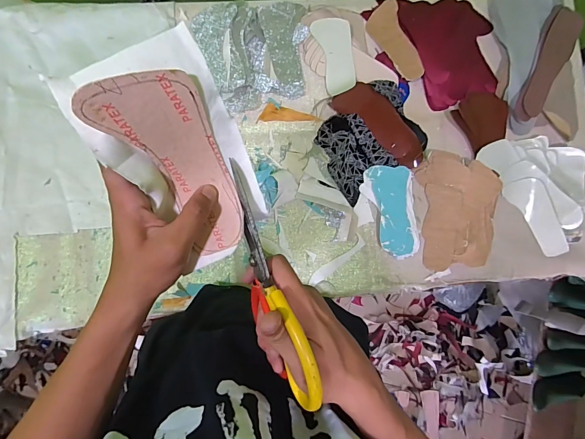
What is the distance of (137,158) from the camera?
0.825ft

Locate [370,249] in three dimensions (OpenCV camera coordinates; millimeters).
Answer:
(155, 58, 676)

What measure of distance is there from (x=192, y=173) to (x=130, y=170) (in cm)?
4.9

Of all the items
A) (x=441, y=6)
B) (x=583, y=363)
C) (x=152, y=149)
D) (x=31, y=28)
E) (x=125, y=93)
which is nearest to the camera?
(x=125, y=93)

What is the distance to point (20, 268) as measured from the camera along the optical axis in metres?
0.600

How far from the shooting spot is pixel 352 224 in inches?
26.16

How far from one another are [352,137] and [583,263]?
0.530 metres

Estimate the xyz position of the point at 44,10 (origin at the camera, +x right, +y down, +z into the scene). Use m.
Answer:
(-0.473, -0.399, 0.637)

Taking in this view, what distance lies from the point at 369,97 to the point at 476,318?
120.9 centimetres

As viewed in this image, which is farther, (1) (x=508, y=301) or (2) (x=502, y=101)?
(1) (x=508, y=301)

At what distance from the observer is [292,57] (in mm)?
671

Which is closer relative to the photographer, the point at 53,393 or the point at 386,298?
the point at 53,393

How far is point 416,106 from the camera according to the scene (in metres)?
0.700

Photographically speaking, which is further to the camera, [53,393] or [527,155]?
[527,155]

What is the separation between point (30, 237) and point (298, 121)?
54.0cm

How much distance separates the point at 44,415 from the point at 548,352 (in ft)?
4.817

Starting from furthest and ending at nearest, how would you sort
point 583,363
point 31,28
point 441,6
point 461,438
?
point 461,438, point 583,363, point 441,6, point 31,28

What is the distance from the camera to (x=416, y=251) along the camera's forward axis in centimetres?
67.1

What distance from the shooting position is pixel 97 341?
0.882ft

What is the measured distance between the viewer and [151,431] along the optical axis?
28.2 cm

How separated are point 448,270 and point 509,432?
1.245 m

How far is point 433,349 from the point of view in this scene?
4.652 ft

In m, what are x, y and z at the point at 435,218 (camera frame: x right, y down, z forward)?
(0.283, -0.003, 0.679)
